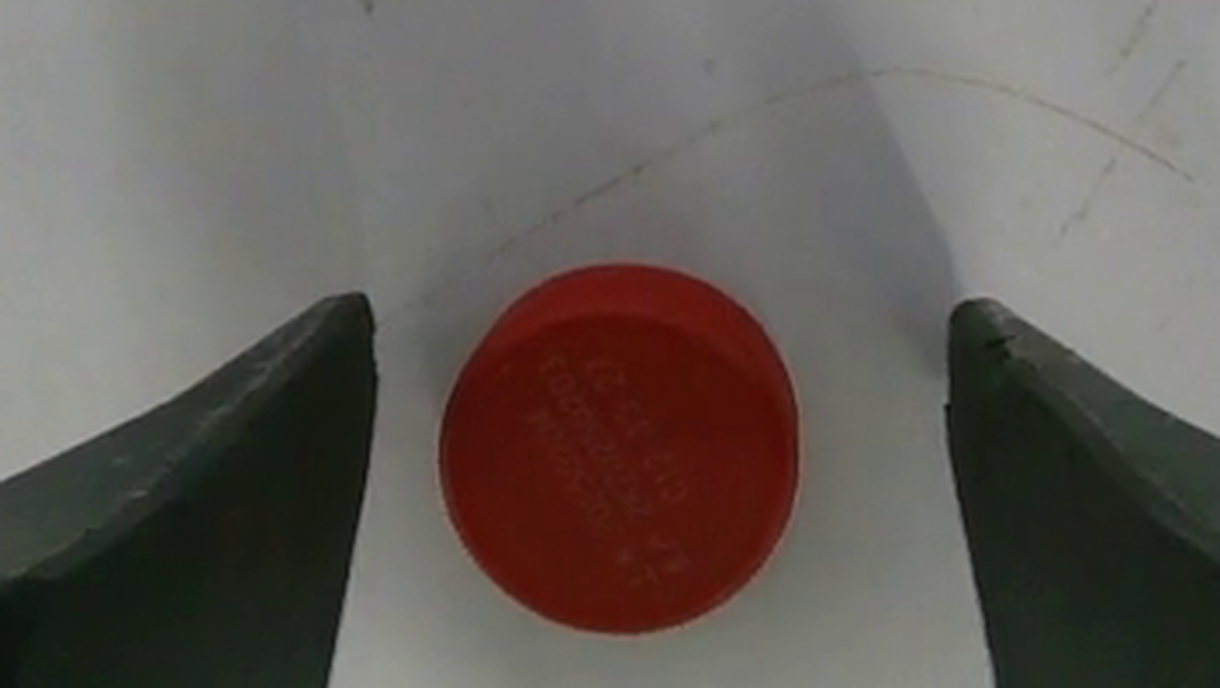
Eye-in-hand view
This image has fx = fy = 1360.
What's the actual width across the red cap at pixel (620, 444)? 3.8 centimetres
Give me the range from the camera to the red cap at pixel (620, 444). 14.3 centimetres
